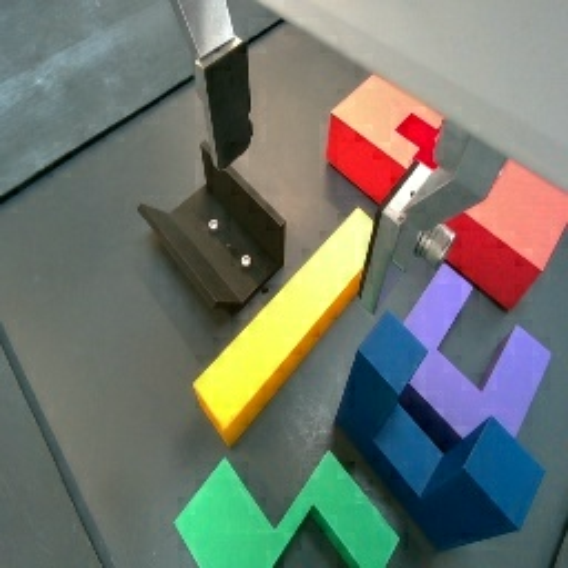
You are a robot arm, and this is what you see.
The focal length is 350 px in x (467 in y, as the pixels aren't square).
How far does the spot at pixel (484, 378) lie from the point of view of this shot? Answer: 289 millimetres.
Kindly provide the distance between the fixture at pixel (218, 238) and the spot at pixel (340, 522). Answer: 227 millimetres.
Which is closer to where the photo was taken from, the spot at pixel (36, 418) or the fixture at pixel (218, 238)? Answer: The spot at pixel (36, 418).
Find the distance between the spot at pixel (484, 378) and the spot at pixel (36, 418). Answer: 375 millimetres.
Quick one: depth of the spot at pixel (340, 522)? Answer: 226 millimetres.
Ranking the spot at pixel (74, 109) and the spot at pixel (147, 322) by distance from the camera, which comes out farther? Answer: The spot at pixel (74, 109).
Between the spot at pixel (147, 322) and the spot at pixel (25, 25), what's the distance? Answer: 307 millimetres.
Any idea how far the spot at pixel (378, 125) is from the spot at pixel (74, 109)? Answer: 358 millimetres.
